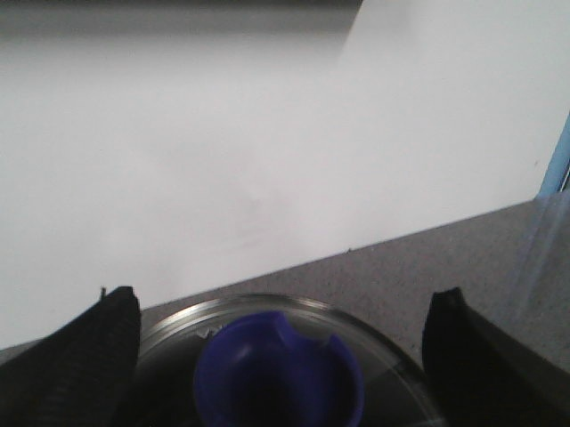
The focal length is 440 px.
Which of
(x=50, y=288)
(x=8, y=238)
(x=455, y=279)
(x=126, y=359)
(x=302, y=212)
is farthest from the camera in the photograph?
(x=455, y=279)

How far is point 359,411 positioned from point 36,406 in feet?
0.384

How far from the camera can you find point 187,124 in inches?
14.61

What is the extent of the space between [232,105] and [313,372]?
0.863ft

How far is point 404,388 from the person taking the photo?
0.709 ft

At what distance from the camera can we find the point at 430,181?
54.6 cm

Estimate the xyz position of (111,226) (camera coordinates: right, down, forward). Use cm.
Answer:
(-15.1, 2.7, 38.4)

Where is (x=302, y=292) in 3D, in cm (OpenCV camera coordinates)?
(1.8, 10.5, 47.9)

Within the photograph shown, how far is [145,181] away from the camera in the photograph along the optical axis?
14.87 inches

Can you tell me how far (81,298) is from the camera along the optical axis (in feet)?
1.329

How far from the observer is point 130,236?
396mm

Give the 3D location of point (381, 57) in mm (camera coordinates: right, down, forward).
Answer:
(93, -135, 429)

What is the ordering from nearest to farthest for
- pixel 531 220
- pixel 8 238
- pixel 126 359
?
pixel 126 359 → pixel 8 238 → pixel 531 220

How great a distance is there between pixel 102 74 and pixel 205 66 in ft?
0.254

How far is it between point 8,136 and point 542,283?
557mm

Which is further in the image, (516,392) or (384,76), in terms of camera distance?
(384,76)

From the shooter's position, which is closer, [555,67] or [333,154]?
[333,154]

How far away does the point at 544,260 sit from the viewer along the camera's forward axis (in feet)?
1.822

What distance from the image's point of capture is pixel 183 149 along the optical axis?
1.246 feet

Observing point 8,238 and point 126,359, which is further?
point 8,238

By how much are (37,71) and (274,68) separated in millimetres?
181

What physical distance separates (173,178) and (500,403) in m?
0.344

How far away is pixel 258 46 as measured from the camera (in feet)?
1.211
